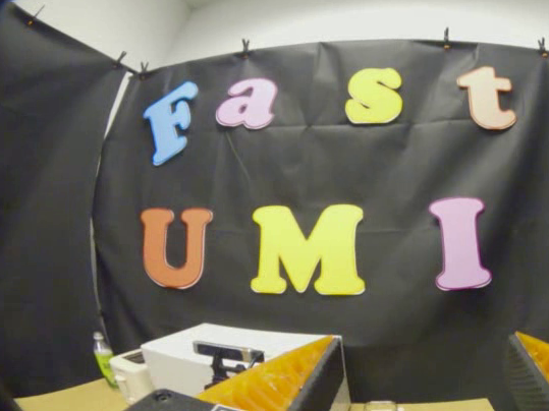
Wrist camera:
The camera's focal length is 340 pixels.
Pick the farther one: pixel column 288, row 133 or pixel column 380, row 236.
A. pixel column 288, row 133
B. pixel column 380, row 236

A

Could you work out the distance between pixel column 497, row 294 and pixel column 480, row 410?
A. 27.8 inches
B. 15.7 inches

B

checking depth order, pixel column 497, row 294 or pixel column 428, row 41 nearer the camera?
A. pixel column 497, row 294
B. pixel column 428, row 41

A

What depth would a depth sensor at the camera report for pixel column 254, row 158?
A. 10.2 inches
B. 44.0 inches
C. 16.6 inches
D. 27.0 inches

B

Distance, pixel column 428, row 41 to pixel column 393, row 86?
A. 63.6 inches
B. 36.2 inches
C. 11.7 inches
D. 20.6 inches

C

closer one? pixel column 480, row 410 / pixel column 393, row 86
A. pixel column 480, row 410
B. pixel column 393, row 86

A

Using depth, how far is pixel column 288, row 133 from pixel column 254, row 158?
A. 5.9 inches
B. 12.7 inches

A

